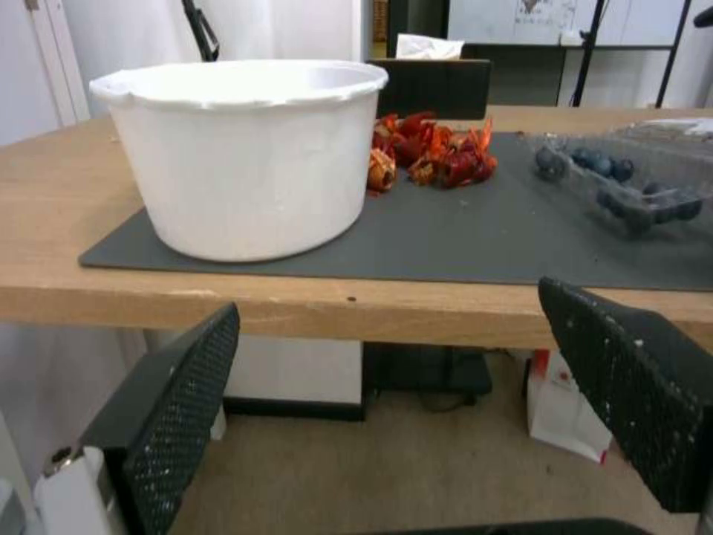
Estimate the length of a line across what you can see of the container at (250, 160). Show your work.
Actual span ~ 17.2 cm
Edge pixels: (131, 166), (368, 155)
Span in the image = sqrt((368 - 131)**2 + (166 - 155)**2) = 237 px
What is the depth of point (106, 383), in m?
0.858
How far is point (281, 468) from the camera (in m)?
1.053
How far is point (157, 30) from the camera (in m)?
0.803
